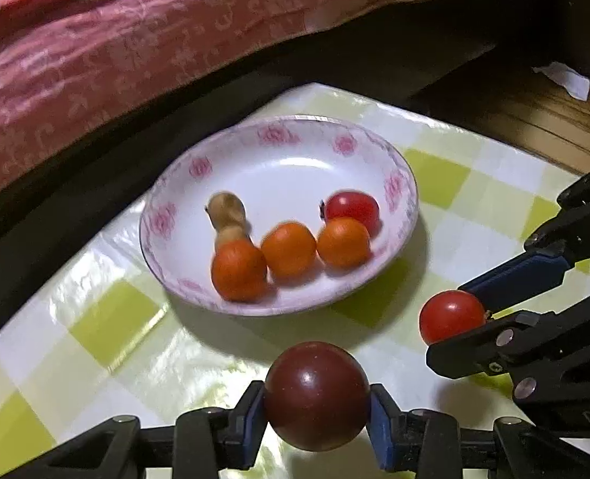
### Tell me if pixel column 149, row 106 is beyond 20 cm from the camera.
Yes.

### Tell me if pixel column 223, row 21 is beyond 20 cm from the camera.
Yes.

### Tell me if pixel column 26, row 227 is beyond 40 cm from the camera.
No.

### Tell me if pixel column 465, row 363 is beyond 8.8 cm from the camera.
Yes.

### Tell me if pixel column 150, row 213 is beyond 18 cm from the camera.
Yes.

